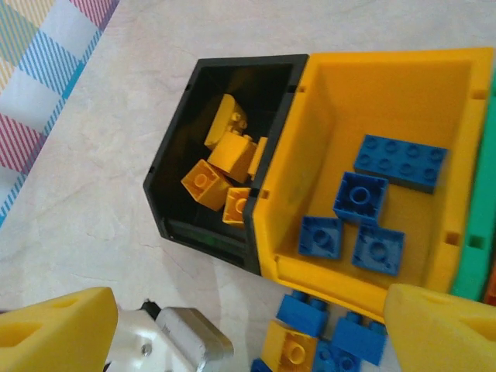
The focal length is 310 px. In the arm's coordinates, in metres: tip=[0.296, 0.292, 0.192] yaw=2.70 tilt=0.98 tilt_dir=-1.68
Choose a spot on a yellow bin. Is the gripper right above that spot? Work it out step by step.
Yellow bin: at (387, 93)
Going straight down, the gripper lands at: (339, 317)
Gap right in the image ≈ 0.063 m
Gap up in the image ≈ 0.160 m
Image right, in the arm's axes = (cos(yaw), sin(yaw)) = (cos(2.70), sin(2.70)) = (-0.904, 0.427)
Image up, in the arm's axes = (-sin(yaw), cos(yaw)) = (-0.427, -0.904)
Move = gap right × image right + gap up × image up = 0.063 × (-0.904, 0.427) + 0.160 × (-0.427, -0.904) = (-0.125, -0.118) m
New position = tip + move = (0.296, 0.292) + (-0.125, -0.118) = (0.171, 0.174) m
Length of the move = √((-0.125)² + (-0.118)²) = 0.172 m
Lined up (within 0.02 m)? 0.172 ≥ 0.02, so no
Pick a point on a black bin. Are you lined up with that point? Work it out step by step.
Black bin: at (203, 229)
Going straight down, the gripper lands at: (339, 317)
Gap right in the image ≈ -0.106 m
Gap up in the image ≈ 0.074 m
Image right, in the arm's axes = (cos(yaw), sin(yaw)) = (cos(2.70), sin(2.70)) = (-0.904, 0.427)
Image up, in the arm's axes = (-sin(yaw), cos(yaw)) = (-0.427, -0.904)
Move = gap right × image right + gap up × image up = -0.106 × (-0.904, 0.427) + 0.074 × (-0.427, -0.904) = (0.064, -0.112) m
New position = tip + move = (0.296, 0.292) + (0.064, -0.112) = (0.360, 0.180) m
Length of the move = √(0.064² + (-0.112)²) = 0.129 m
Lined up (within 0.02 m)? 0.129 ≥ 0.02, so no
